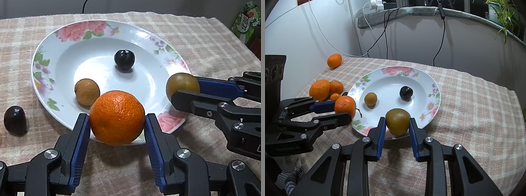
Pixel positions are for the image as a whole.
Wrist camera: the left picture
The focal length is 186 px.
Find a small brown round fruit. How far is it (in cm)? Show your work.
Pixel: (87, 92)
Opposite edges: (77, 100), (95, 82)
Size in pixels = √((95 − 77)² + (100 − 82)²) = 25 px
True size ≈ 2.5 cm
Distance = focal length × true size / size in pixels = 186 × 2.5 / 25 = 18.6 cm
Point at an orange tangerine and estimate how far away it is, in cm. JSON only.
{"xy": [117, 117], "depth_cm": 10.7}
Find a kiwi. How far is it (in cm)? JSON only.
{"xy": [182, 84], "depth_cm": 16.0}
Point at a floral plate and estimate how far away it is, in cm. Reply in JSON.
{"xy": [48, 54], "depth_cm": 19.5}
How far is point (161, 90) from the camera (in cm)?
21.3
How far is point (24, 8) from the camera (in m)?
0.427
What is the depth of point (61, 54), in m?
0.210
